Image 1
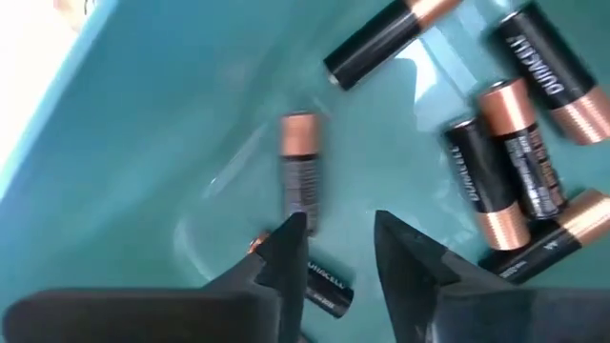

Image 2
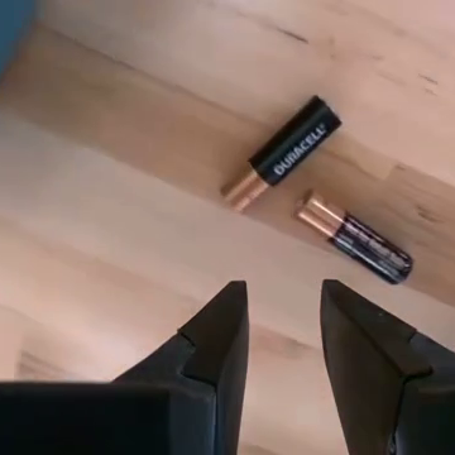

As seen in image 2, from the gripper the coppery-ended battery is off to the right.
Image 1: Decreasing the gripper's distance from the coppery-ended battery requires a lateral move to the right.
